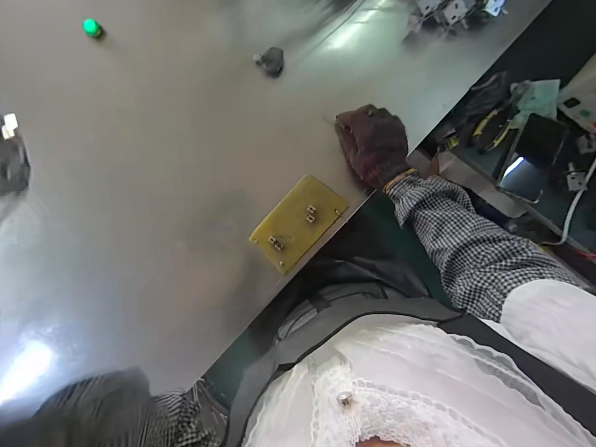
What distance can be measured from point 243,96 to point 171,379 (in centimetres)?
79.3

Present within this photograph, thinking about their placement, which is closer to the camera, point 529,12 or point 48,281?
point 529,12

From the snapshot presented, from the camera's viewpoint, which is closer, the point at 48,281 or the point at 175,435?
the point at 175,435

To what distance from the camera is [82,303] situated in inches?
23.03

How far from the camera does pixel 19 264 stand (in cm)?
48.9

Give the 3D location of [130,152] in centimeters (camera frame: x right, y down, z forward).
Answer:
(-44.5, -18.8, 71.8)

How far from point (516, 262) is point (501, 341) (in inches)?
6.12

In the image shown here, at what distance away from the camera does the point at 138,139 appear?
2.390 ft

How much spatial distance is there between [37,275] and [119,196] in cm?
24.5

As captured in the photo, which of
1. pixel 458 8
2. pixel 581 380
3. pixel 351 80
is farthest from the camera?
pixel 351 80

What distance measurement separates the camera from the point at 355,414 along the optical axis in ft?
0.668

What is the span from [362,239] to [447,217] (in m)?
0.225

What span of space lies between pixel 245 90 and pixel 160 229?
46.9 centimetres

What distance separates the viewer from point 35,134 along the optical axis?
0.568 metres

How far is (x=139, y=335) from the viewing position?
0.667 m

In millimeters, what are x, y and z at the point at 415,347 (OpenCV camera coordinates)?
(95, 101, 219)

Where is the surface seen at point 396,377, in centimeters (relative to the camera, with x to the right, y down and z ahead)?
(7.8, 12.2, 21.3)

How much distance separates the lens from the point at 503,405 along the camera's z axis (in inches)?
6.59

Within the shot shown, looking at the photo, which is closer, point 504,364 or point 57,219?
point 504,364

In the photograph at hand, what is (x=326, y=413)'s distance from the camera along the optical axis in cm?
21.2

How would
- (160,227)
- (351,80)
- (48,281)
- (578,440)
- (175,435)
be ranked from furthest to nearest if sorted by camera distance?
(160,227) → (351,80) → (48,281) → (175,435) → (578,440)

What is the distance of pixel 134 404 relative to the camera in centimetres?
21.8

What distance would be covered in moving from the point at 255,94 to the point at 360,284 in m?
0.620
